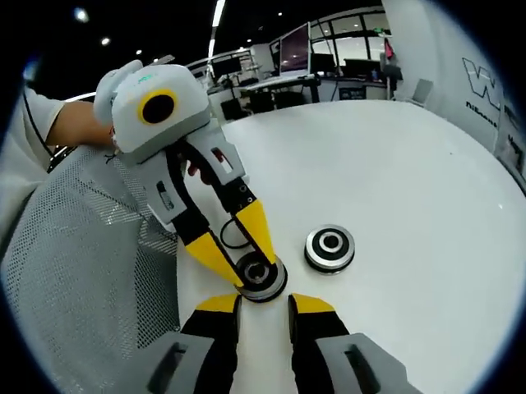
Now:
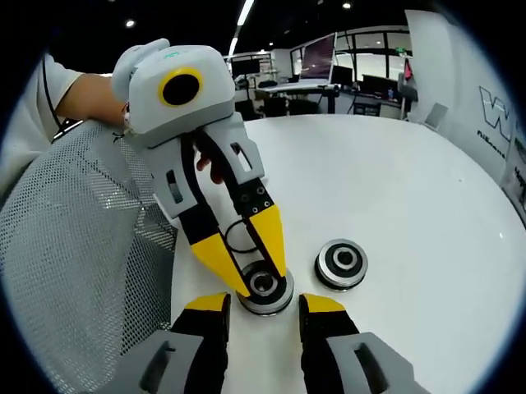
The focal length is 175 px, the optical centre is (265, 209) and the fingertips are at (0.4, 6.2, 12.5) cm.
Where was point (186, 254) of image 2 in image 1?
[185, 256]
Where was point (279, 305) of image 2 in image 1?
[273, 290]
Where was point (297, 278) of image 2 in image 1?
[288, 265]
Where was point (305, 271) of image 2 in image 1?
[294, 257]
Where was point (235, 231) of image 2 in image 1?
[229, 229]
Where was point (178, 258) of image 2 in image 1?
[180, 261]
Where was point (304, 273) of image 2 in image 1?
[294, 259]
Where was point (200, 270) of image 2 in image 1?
[198, 269]
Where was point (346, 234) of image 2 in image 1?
[331, 218]
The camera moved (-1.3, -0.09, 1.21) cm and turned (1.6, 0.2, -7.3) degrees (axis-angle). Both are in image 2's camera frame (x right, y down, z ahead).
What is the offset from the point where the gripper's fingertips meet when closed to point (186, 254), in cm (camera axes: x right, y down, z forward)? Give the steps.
In image 1: (185, 256)
Lens distortion: small
Without the rotation = (185, 256) rotated by (-1.6, -0.2, 7.3) degrees = (178, 251)
Disparity in x = 178 - 186 = -8 px, too small to triangulate
Depth ~ 16.0 cm
Right of the camera ~ -8.0 cm
Down from the camera ~ 4.6 cm
From the fingertips = (right, down, depth) - fingertips = (-8.0, 4.6, 16.0) - (0.4, 6.2, 12.5) = (-8.4, -1.6, 3.5) cm
Is that point where the fingertips would close? no
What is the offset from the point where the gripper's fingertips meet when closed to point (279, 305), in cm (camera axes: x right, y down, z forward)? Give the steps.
In image 1: (273, 290)
Lens distortion: too large to triangulate
Depth ~ 10.4 cm
Right of the camera ~ 1.0 cm
Down from the camera ~ 6.4 cm
From the fingertips = (right, down, depth) - fingertips = (1.0, 6.4, 10.4) - (0.4, 6.2, 12.5) = (0.6, 0.2, -2.1) cm
Is that point where the fingertips would close? yes
